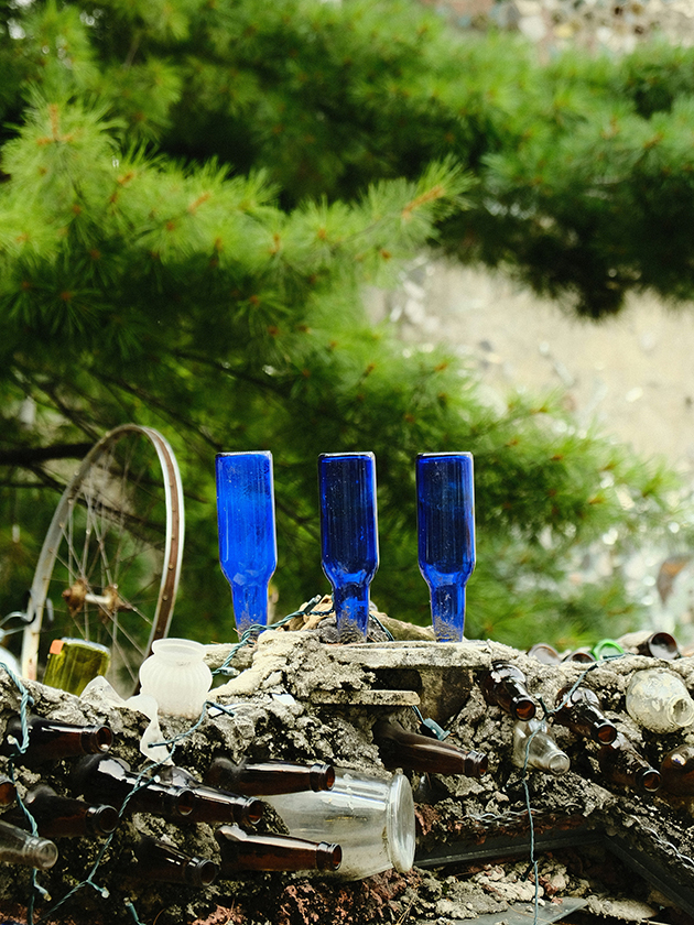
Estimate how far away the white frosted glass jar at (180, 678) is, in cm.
517.4
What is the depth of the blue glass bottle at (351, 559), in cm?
531.8
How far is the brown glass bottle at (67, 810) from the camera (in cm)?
505.6
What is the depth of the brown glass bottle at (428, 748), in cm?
524.9
